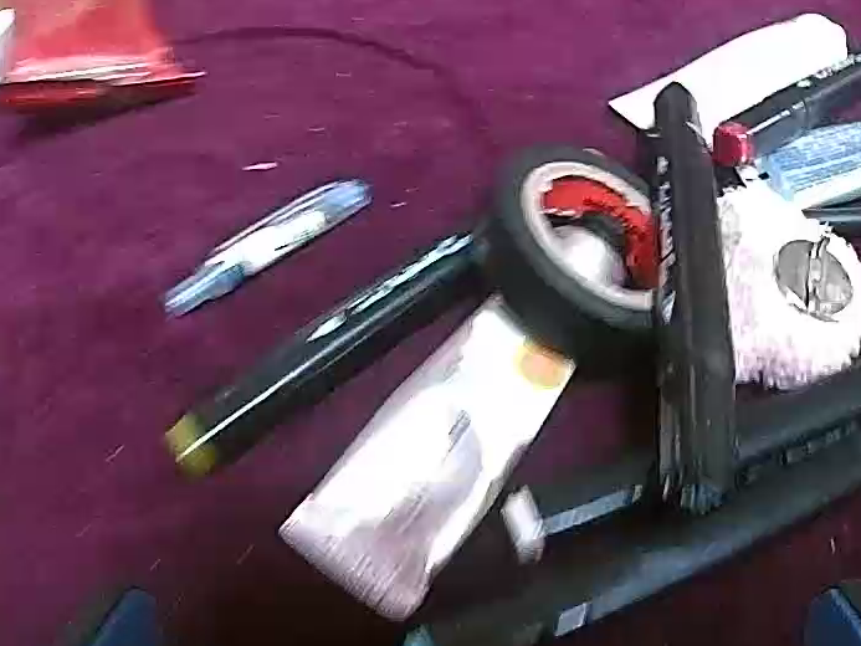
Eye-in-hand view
If this photo were turned upside down, which would then appear lower in it: the tape roll or the sachet located at (x=437, y=449)? Answer: The tape roll
If this image were mirrored top-to-bottom, would the tape roll then be to the right or left of the sachet located at (x=437, y=449)? Answer: Right
If this picture were rotated 90 degrees clockwise, which of the sachet located at (x=437, y=449) or the tape roll would be further left? Answer: The sachet
If a person has spotted the tape roll, is looking leftward in the picture the right advice for finding the sachet located at (x=437, y=449)? Answer: Yes
